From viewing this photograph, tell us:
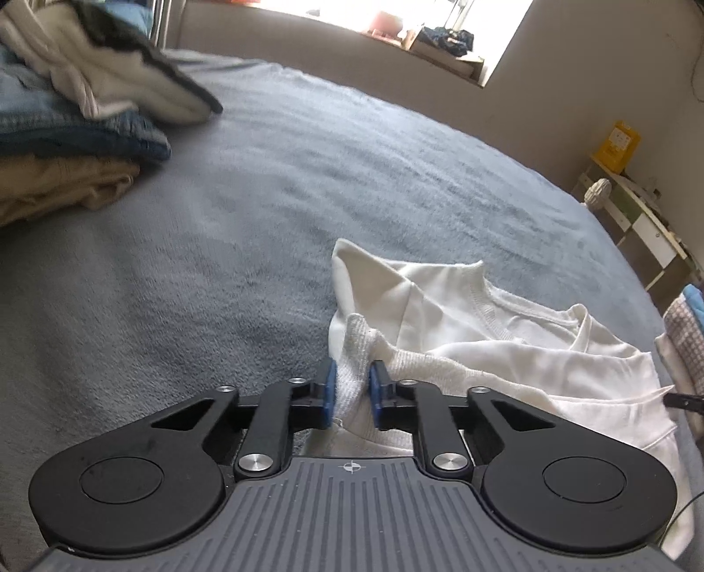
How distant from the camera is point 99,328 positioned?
0.141m

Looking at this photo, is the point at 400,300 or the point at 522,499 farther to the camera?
the point at 400,300

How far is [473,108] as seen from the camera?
1.265 m

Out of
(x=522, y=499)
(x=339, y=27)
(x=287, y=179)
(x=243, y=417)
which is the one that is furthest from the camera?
(x=339, y=27)

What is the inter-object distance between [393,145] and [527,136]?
127.2 cm

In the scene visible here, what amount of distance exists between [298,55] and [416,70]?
0.507 m

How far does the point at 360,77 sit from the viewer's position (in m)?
1.194

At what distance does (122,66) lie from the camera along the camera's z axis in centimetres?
17.2

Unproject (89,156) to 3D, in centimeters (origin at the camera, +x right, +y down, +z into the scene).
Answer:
(-20.8, -10.4, 18.1)

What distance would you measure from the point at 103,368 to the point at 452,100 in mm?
1539

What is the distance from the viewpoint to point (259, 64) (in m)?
0.590

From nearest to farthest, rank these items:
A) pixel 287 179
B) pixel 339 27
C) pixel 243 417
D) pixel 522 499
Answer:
pixel 522 499, pixel 243 417, pixel 287 179, pixel 339 27

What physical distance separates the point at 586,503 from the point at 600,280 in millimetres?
599

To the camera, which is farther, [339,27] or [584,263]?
[339,27]

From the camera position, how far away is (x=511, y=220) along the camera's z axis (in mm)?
458

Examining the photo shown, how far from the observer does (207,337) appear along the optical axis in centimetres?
16.6

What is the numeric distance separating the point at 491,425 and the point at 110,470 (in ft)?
0.293

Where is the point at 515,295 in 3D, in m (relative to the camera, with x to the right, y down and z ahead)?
(0.161, 0.008, 0.299)

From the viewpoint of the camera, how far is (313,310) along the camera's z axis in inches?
8.10

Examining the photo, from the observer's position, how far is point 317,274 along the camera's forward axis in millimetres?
228

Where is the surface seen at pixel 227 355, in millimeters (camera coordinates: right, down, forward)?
(-67, 36, 164)

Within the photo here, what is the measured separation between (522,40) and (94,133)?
159.9cm

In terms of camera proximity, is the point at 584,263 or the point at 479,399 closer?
the point at 479,399
